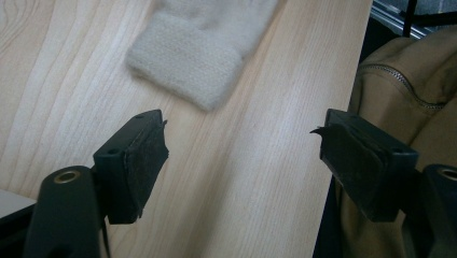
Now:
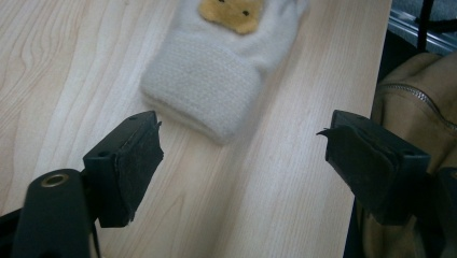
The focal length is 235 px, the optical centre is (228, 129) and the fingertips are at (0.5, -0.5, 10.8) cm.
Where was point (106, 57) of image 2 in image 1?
[87, 19]
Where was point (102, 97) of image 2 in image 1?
[83, 60]
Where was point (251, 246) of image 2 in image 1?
[233, 210]
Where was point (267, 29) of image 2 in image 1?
out of view
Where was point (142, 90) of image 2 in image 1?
[127, 63]
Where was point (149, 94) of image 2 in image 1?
[134, 67]
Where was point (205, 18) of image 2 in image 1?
out of view
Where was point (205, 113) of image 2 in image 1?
[191, 89]
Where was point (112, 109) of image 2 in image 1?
[94, 73]
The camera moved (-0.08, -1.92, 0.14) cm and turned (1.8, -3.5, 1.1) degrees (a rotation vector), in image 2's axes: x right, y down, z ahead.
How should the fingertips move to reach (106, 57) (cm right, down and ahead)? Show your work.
Match in image 1: (87, 19)
Lens distortion: small
With the camera's turn undone = (87, 19) rotated by (-1.8, 3.5, -1.1) degrees = (106, 34)
Disparity in y = 34 − 57 = -23 px
Pixels from centre = 34 − 129 = -95 px
Depth = (focal length × move down − pixels from centre × move ahead) / disparity = (235 × (-1.92) − (-95) × 0.14) / (-23) = (-451.2 − (-13.3)) / (-23) = -437.9 / (-23) = 19.0 cm
Right of the camera ≈ -10.0 cm
Down from the camera ≈ -5.9 cm
From the fingertips = (right, down, depth) − fingertips = (-10.0, -5.9, 19.0) − (0.5, -0.5, 10.8) = (-10.5, -5.4, 8.2) cm
Between the fingers? no
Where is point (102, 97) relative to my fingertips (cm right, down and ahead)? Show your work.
Match in image 1: (83, 60)
Lens distortion: small
With the camera's turn undone = (83, 60) rotated by (-1.8, 3.5, -1.1) degrees = (102, 73)
Disparity in y = 73 − 97 = -24 px
Pixels from centre = 73 − 129 = -56 px
Depth = (focal length × move down − pixels from centre × move ahead) / disparity = (235 × (-1.92) − (-56) × 0.14) / (-24) = (-451.2 − (-7.84)) / (-24) = -443.36 / (-24) = 18.5 cm
Right of the camera = (x − centre x) × depth / focal length = (102 − 228) × 18.5 / 235 = -9.9 cm
Down from the camera = (y − centre y) × depth / focal length = (97 − 129) × 18.5 / 235 = -2.5 cm
From the fingertips = (right, down, depth) − fingertips = (-9.9, -2.5, 18.5) − (0.5, -0.5, 10.8) = (-10.4, -2.0, 7.7) cm
Between the fingers? no
